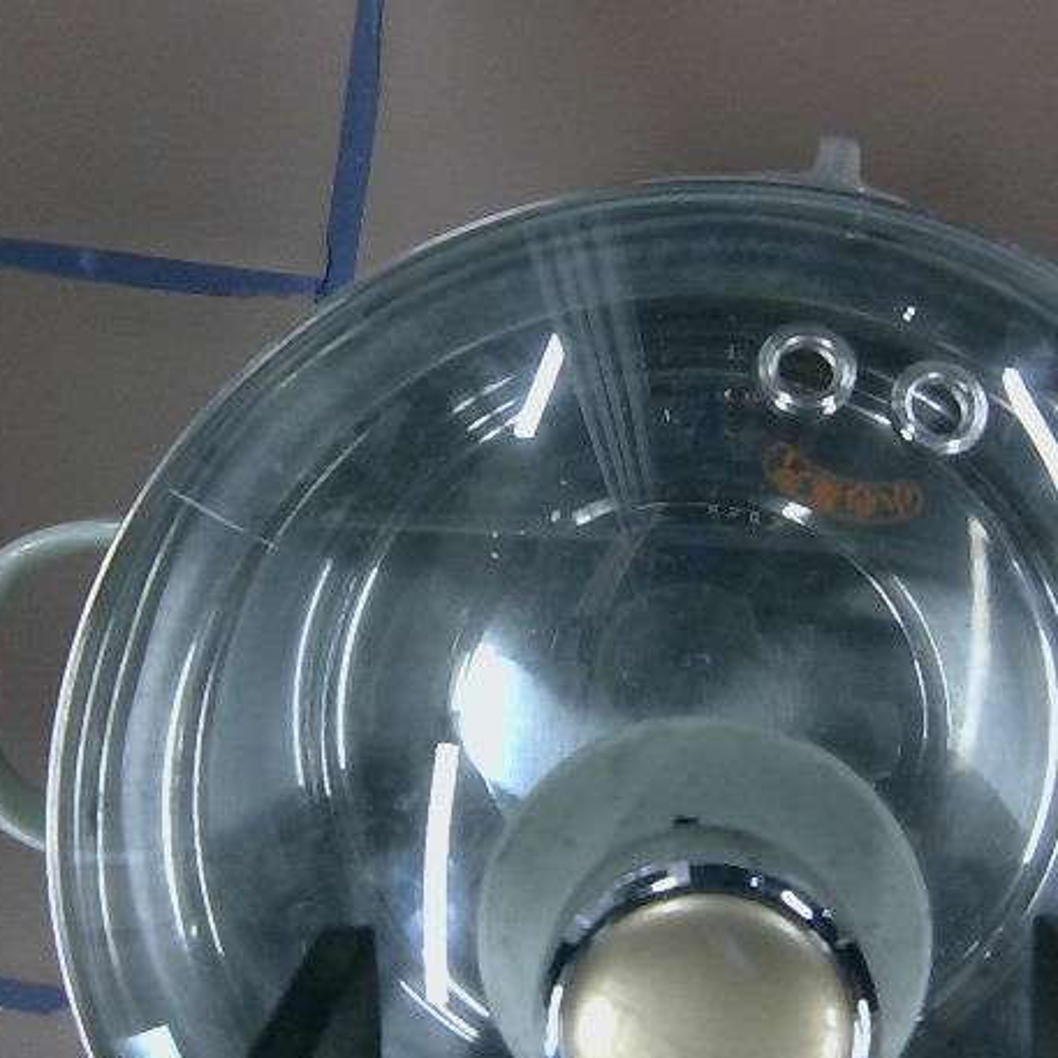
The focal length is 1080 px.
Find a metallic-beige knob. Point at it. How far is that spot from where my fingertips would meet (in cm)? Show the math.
Where the fingertips would meet: at (697, 943), depth ≈ 16.0 cm
Metallic-beige knob: at (702, 1001), depth ≈ 13.3 cm
Ahead = object depth - fingertip depth = 13.3 - 16.0 = -2.7 cm
Right of the fingertips ≈ -0.1 cm
Down from the fingertips ≈ -0.3 cm
Total distance = √(ahead² + right² + down²) = √((-2.7)² + (-0.1)² + (-0.3)²) = 2.7 cm
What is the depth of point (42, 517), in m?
0.337
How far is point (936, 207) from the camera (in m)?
0.314
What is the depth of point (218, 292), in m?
0.328
